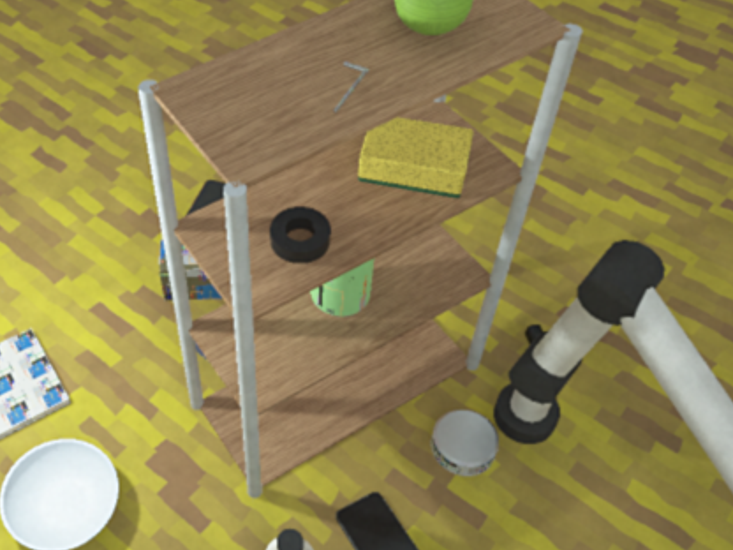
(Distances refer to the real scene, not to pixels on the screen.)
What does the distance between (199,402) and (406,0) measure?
25.91 inches

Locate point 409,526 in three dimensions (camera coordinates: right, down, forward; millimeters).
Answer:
(53, 323, 1187)

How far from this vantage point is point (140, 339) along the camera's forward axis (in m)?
1.328

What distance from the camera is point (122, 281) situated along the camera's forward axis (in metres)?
1.392

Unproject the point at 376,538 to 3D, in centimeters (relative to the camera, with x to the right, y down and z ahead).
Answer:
(1.0, 33.5, 116.4)

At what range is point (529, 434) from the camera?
124.9cm

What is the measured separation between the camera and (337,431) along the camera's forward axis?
125.5cm

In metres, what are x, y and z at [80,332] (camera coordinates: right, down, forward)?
(-0.436, 0.089, 1.327)

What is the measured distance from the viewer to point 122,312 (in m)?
1.355

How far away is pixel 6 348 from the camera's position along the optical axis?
1.283m

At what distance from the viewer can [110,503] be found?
3.750 ft

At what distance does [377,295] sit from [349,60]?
392 millimetres

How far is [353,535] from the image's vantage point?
1164 mm

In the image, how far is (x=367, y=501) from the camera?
3.916 ft
